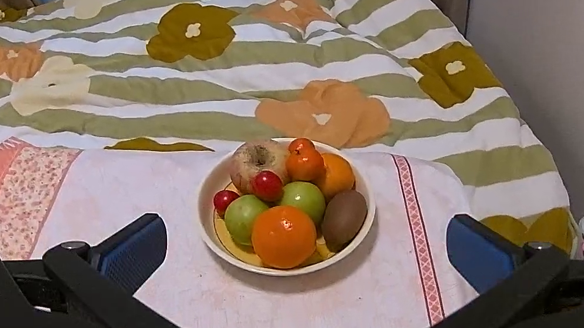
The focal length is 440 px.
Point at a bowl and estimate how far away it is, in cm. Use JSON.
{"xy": [213, 240], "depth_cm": 44.1}
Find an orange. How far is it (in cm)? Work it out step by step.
Position in the image: (283, 235)
Endpoints: (251, 237), (316, 237)
Size in pixels = 316 - 251 = 65 px
True size: about 6.2 cm
Depth = focal length * true size / size in pixels = 440 * 6.2 / 65 = 42.0 cm
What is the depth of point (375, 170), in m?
0.554
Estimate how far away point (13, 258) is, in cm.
42.5
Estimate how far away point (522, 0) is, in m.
1.180
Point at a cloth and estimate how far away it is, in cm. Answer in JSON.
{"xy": [156, 181], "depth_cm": 53.9}
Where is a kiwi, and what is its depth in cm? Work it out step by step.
Position in the image: (345, 216)
Endpoints: (324, 213), (362, 226)
Size in pixels = sqrt((362 - 324)^2 + (226 - 213)^2) = 40 px
True size: about 4.1 cm
Depth = focal length * true size / size in pixels = 440 * 4.1 / 40 = 45.1 cm
